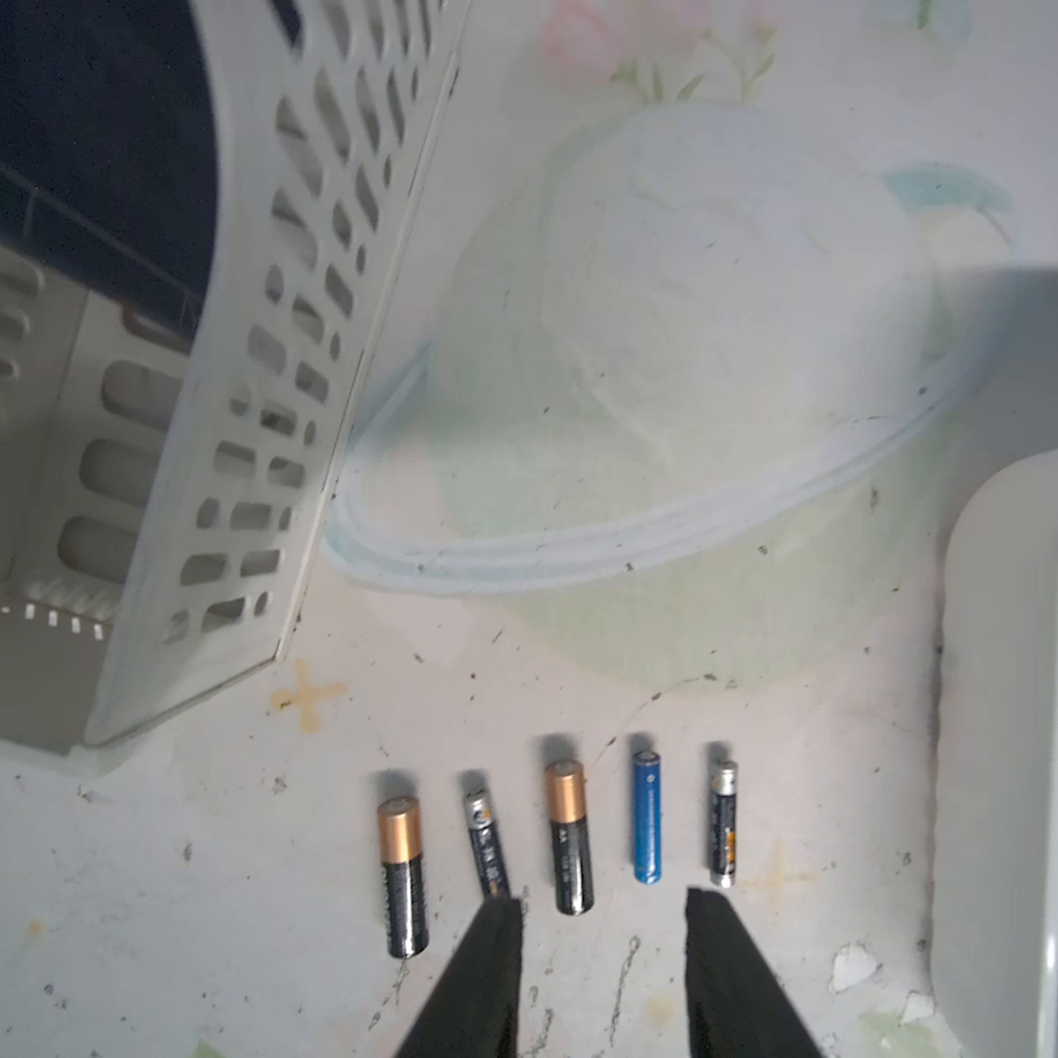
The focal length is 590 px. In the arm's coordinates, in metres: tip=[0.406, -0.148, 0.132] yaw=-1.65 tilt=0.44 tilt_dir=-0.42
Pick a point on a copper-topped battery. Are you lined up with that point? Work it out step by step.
Copper-topped battery: pixel (401, 813)
Going straight down, the gripper lands at: (556, 684)
Offset right in the image ~ -0.052 m
Offset up in the image ~ -0.035 m
Image right, in the arm's axes = (cos(yaw), sin(yaw)) = (cos(-1.65), sin(-1.65)) = (-0.079, -0.997)
Image up, in the arm's axes = (-sin(yaw), cos(yaw)) = (0.997, -0.079)
Move = offset right * image right + offset up * image up = -0.052 * (-0.079, -0.997) + (-0.035) * (0.997, -0.079) = (-0.031, 0.055) m
New position = tip + move = (0.406, -0.148) + (-0.031, 0.055) = (0.375, -0.093) m
Length of the move = sqrt((-0.031)**2 + 0.055**2) = 0.063 m
Lined up (within 0.02 m)? 0.063 >= 0.02, so no
